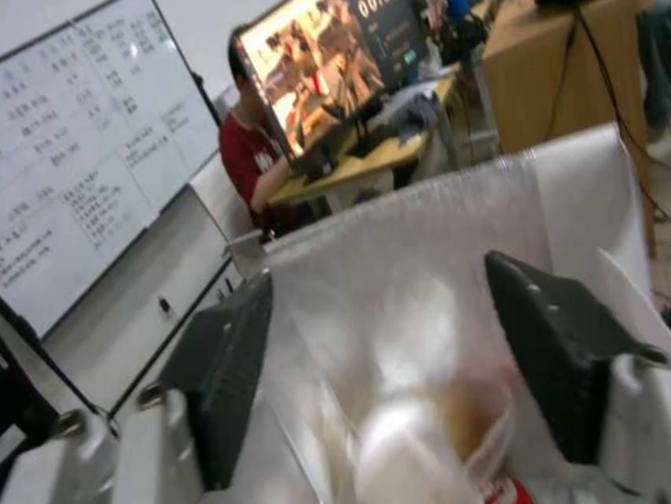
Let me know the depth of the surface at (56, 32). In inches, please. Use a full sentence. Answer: Seen from the camera, the surface at (56, 32) lies at a depth of 73.6 inches.
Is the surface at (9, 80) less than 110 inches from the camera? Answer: yep
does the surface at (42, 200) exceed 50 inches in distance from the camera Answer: yep
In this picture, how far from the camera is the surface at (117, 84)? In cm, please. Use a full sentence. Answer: The surface at (117, 84) lies at roughly 205.1 centimeters from the camera.
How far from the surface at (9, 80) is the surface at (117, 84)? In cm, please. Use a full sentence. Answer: Measured in 3D, the distance from the surface at (117, 84) to the surface at (9, 80) is 43.8 centimeters.
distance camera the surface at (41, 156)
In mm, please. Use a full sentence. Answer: From the lens, the surface at (41, 156) is about 1835 millimeters away.
